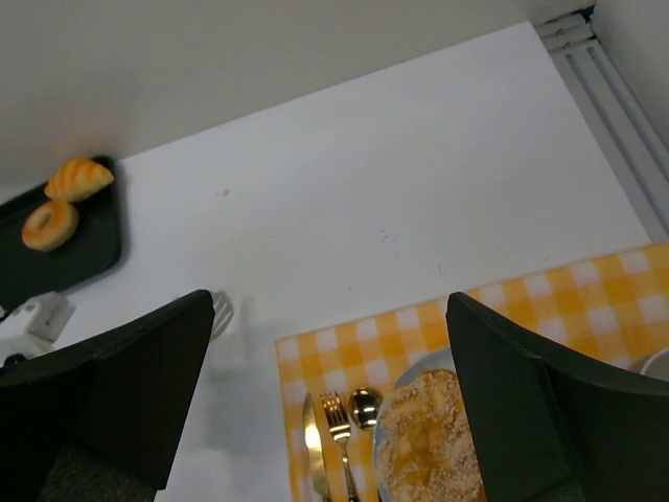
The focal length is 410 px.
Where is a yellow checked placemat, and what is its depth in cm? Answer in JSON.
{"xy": [602, 307], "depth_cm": 43.0}
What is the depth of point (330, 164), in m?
0.62
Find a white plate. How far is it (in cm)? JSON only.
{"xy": [440, 360], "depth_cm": 43.2}
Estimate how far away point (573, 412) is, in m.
0.06
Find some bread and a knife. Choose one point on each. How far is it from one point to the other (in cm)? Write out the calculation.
Bread: at (79, 178), depth ≈ 67.5 cm
Knife: at (312, 436), depth ≈ 46.7 cm
Gap across the image ≈ 52.1 cm
Depth gap = 67.5 − 46.7 = 20.8 cm
Distance = √(gap across the image² + depth gap²) = √(52.1² + 20.8²) = 56.1 cm
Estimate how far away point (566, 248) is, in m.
0.48
